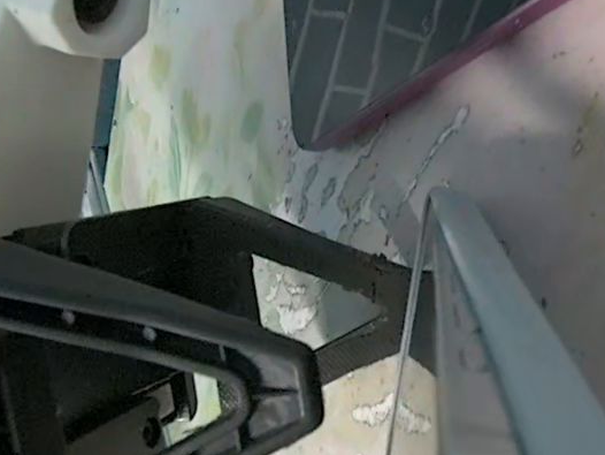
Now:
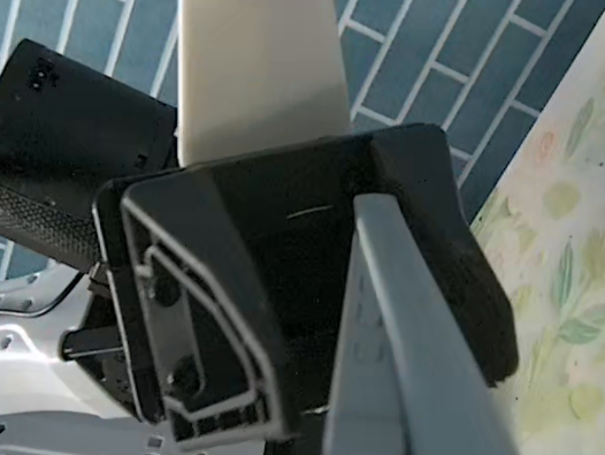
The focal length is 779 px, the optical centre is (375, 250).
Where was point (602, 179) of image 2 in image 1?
[181, 27]
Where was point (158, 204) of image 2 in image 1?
moved
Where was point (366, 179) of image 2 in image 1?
moved
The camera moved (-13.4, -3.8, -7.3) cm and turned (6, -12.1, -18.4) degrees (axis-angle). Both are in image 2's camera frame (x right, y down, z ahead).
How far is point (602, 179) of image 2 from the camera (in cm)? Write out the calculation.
In image 1: (181, 27)
Lens distortion: small, but non-square pixels can throw off triangulation
Depth by eye ≈ 52.3 cm
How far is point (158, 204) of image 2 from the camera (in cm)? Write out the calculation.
In image 1: it moved, so can't triangulate
Depth by eye ≈ 16.3 cm
